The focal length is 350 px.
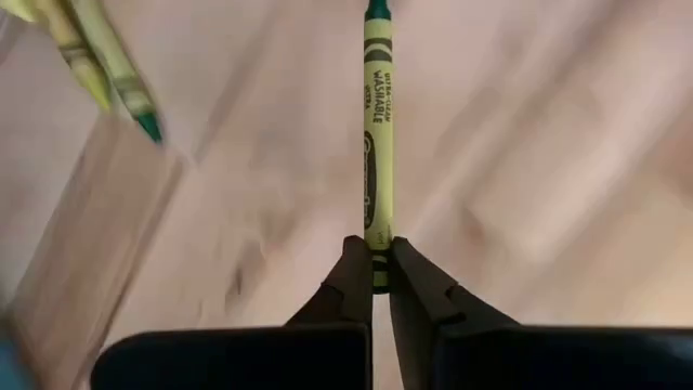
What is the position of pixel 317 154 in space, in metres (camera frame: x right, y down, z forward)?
(-0.014, -0.015, 0.134)

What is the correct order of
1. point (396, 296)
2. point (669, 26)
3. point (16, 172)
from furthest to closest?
point (16, 172) > point (669, 26) > point (396, 296)

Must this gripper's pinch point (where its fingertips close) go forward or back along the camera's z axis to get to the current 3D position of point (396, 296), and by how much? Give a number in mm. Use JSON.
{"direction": "back", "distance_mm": 24}

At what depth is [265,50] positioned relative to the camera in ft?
0.42

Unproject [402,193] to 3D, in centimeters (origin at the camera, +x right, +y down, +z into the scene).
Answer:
(1.9, 0.0, 13.5)

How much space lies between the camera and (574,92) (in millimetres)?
125

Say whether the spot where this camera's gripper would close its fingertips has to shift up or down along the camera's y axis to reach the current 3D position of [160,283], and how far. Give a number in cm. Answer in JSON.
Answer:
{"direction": "down", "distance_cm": 1.9}

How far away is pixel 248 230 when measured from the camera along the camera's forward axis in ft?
0.47

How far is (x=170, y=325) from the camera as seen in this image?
0.15 m

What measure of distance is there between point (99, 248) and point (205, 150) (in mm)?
64

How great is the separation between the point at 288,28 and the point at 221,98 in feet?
0.12

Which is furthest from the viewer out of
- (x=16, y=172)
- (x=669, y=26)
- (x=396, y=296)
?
(x=16, y=172)

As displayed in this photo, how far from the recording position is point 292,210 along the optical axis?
5.48 inches

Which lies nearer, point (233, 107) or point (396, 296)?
point (396, 296)

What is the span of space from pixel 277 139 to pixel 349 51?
4.2 cm

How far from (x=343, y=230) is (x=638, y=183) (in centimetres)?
11.2

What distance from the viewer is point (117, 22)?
0.13m

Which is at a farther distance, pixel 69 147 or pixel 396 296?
pixel 69 147

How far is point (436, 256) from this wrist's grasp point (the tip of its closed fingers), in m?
0.04

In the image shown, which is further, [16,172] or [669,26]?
[16,172]

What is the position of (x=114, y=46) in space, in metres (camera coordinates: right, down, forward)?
(-0.088, -0.054, 0.127)

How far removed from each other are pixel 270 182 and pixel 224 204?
0.069 ft

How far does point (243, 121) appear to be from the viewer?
0.13 metres

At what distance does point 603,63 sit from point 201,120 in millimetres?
148

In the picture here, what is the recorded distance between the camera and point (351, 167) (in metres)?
0.14

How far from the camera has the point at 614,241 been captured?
5.30 inches

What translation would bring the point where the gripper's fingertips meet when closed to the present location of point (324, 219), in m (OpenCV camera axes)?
(-0.022, -0.009, 0.030)
